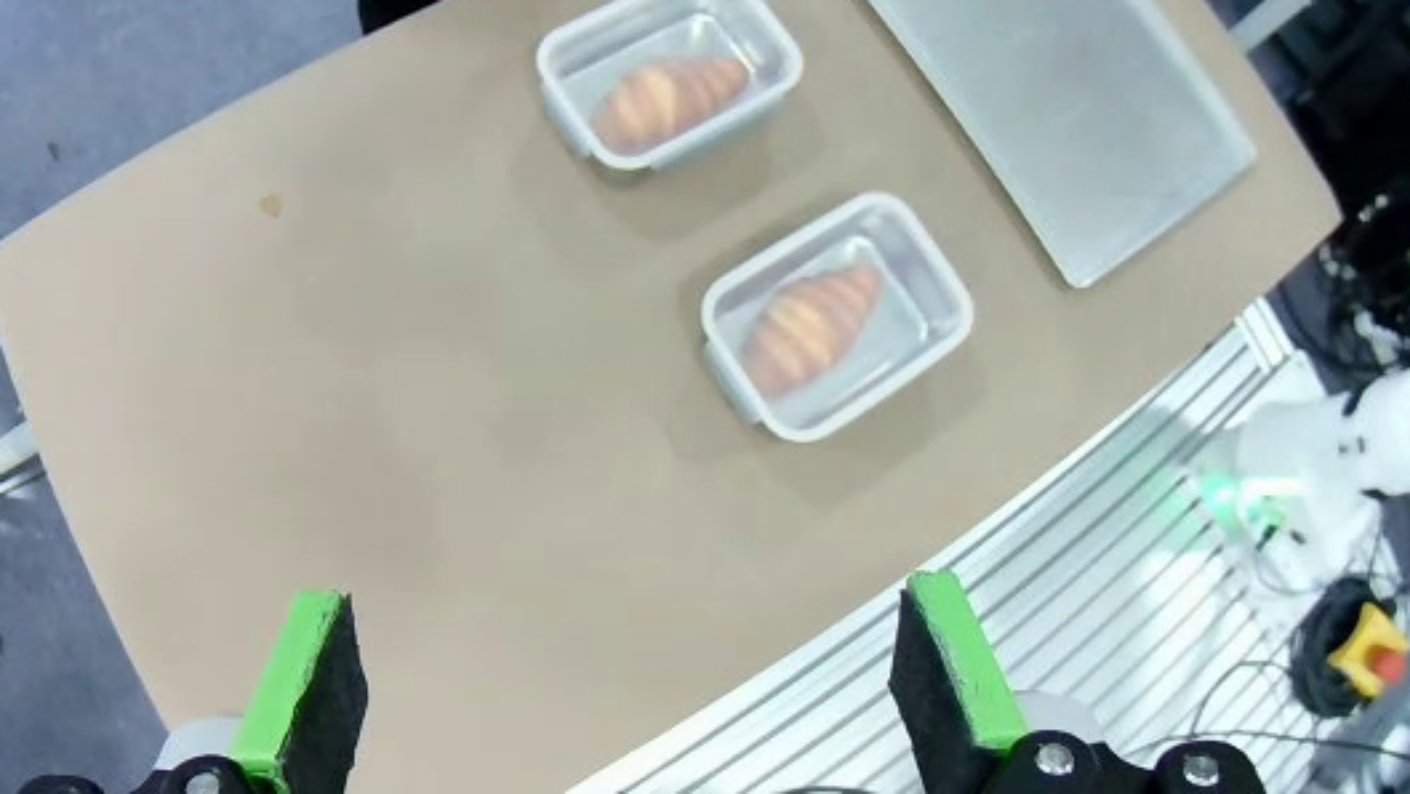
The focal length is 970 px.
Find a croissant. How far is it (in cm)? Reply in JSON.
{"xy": [662, 99], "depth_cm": 72.6}
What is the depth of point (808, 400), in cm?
72.6
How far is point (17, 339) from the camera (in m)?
0.677
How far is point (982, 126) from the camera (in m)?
0.805
